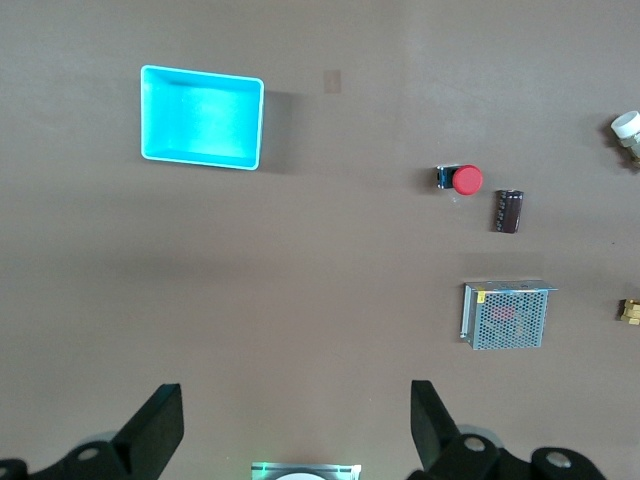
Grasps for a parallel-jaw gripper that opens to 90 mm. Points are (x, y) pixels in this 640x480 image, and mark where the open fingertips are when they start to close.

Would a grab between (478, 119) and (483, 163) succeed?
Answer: No

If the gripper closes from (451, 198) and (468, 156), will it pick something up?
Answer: Yes

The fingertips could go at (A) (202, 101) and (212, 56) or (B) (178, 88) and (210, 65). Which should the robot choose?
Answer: A

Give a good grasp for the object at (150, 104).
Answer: [[210, 91], [211, 67]]

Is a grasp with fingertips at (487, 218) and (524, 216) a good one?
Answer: Yes

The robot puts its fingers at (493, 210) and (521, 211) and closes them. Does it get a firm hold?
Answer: Yes

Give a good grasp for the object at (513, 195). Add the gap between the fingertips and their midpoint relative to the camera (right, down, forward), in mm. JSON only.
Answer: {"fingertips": [[492, 211], [522, 210]], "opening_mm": 46, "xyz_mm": [276, -49, 579]}

